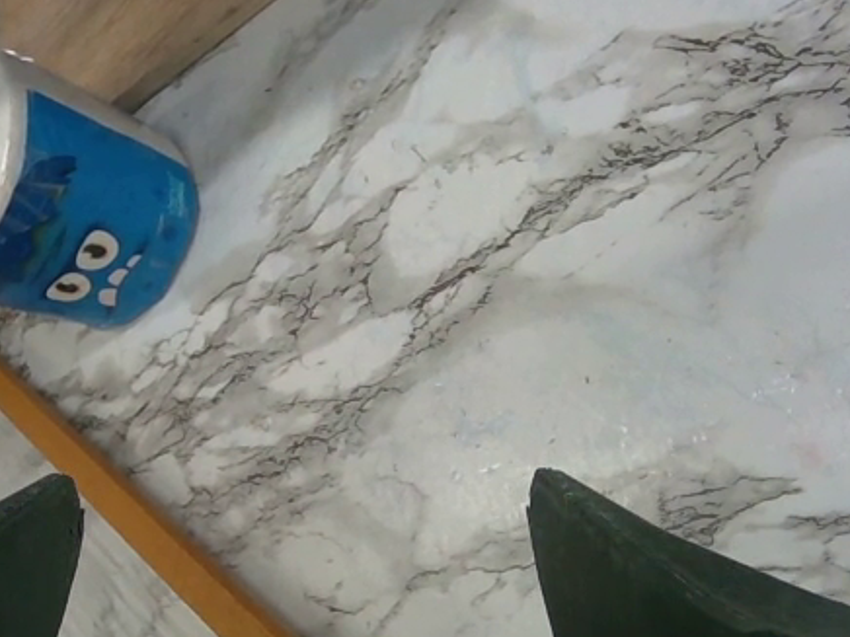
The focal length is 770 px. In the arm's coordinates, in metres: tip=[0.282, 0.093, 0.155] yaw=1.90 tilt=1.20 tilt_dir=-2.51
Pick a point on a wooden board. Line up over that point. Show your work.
Wooden board: pixel (114, 10)
Spot straight below the gripper: (568, 518)
Offset right in the image ≈ -0.235 m
Offset up in the image ≈ 0.299 m
Image right, in the arm's axes = (cos(yaw), sin(yaw)) = (cos(1.90), sin(1.90)) = (-0.323, 0.946)
Image up, in the arm's axes = (-sin(yaw), cos(yaw)) = (-0.946, -0.323)
Move = offset right · image right + offset up · image up = -0.235 · (-0.323, 0.946) + 0.299 · (-0.946, -0.323) = (-0.207, -0.319) m
Goal = tip + move = (0.282, 0.093) + (-0.207, -0.319) = (0.075, -0.226) m
Distance to move = √((-0.207)² + (-0.319)²) = 0.380 m
Lined up before the move (within 0.02 m)? 0.380 ≥ 0.02, so no
